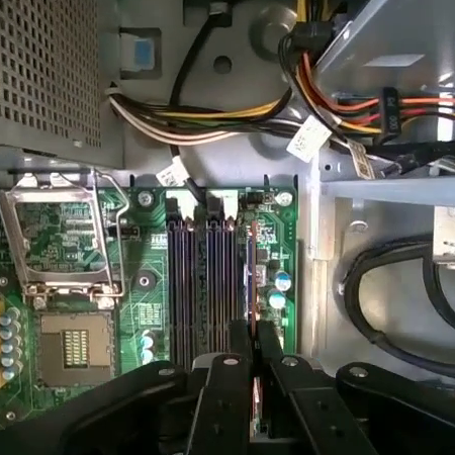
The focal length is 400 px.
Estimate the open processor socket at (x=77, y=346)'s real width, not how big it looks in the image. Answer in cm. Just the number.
4.0

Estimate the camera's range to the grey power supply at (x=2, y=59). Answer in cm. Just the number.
9.5

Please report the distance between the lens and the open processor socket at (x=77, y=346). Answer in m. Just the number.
0.213

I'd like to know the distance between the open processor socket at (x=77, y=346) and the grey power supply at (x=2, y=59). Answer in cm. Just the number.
16.0

